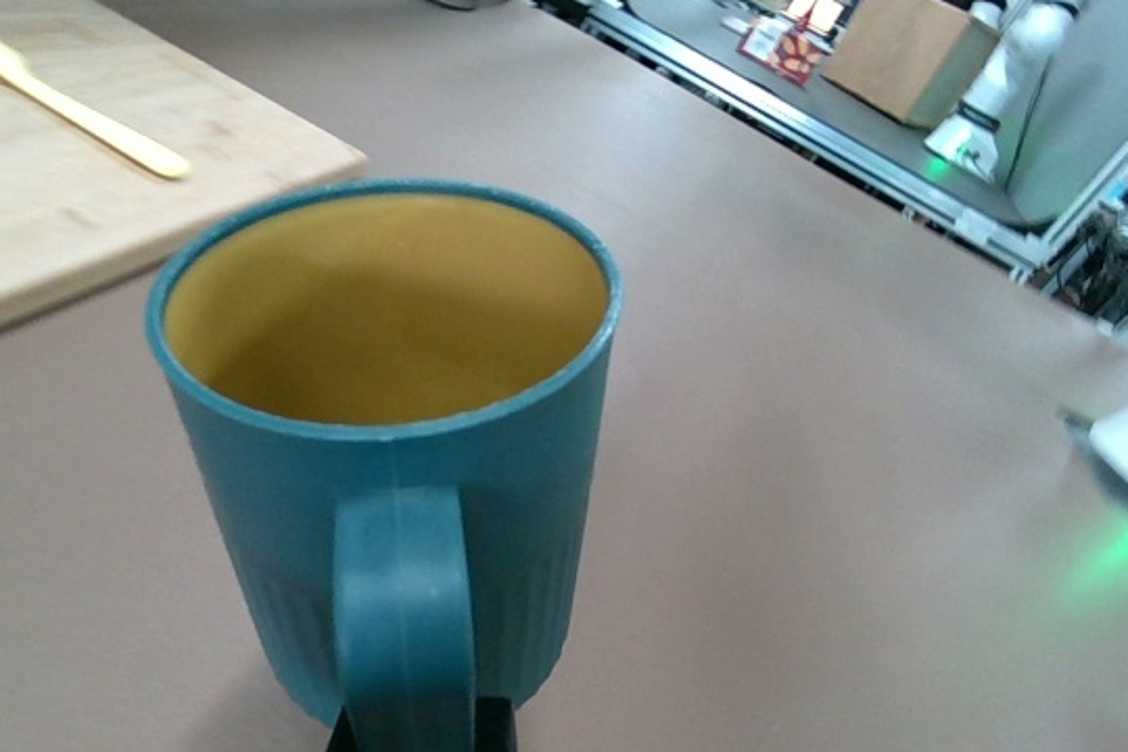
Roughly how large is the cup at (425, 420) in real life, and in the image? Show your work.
Physical size ≈ 10.6 cm
Endpoints: (339, 187), (528, 696)
Apparent size = √((528 - 339)² + (696 - 187)²) = 543 px
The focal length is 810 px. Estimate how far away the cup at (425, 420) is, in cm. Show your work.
Distance from the camera = focal length × physical size / apparent size = 810 × 10.6 / 543 = 15.8 cm
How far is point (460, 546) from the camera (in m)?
0.108
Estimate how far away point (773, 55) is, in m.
2.349
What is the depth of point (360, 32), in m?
0.857
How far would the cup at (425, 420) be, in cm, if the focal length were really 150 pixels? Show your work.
Distance from the camera = focal length × physical size / apparent size = 150 × 10.6 / 543 = 2.9 cm
